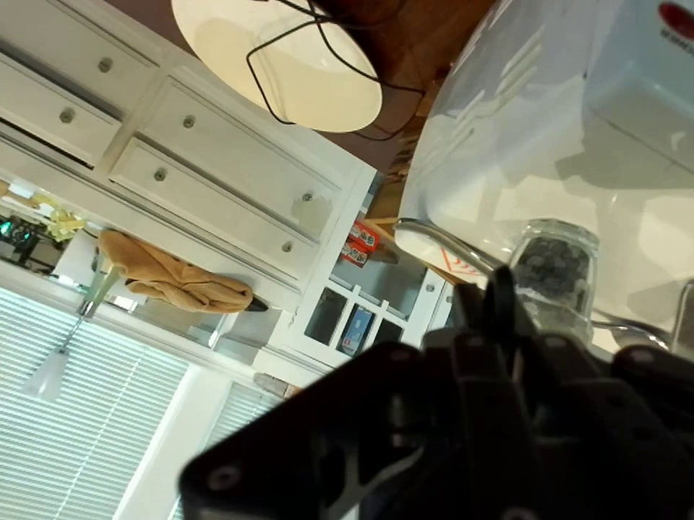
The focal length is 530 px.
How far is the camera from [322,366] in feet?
5.88

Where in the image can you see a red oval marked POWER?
(681,19)

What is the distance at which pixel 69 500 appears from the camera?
1664mm

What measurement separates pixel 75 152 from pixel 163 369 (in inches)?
30.41

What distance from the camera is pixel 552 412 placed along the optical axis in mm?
107

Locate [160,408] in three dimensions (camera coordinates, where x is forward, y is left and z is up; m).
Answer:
(1.818, 0.619, -0.496)

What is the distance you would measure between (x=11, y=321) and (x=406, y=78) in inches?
59.58

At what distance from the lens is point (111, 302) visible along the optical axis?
5.758 feet

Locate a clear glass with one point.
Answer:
[562,289]

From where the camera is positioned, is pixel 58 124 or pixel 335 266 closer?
pixel 58 124

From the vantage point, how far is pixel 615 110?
0.15 meters

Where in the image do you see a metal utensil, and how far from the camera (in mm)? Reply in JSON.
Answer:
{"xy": [454, 243], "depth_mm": 290}

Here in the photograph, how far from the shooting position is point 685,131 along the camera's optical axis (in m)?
0.15

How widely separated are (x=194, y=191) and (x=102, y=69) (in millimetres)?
377

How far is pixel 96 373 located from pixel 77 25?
999mm

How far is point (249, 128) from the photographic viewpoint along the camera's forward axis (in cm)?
162.6

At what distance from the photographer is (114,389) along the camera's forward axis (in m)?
1.74

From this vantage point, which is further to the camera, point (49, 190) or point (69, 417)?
point (69, 417)

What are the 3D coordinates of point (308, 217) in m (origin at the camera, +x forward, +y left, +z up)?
(1.726, 0.122, 0.137)

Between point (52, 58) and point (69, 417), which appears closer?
point (52, 58)
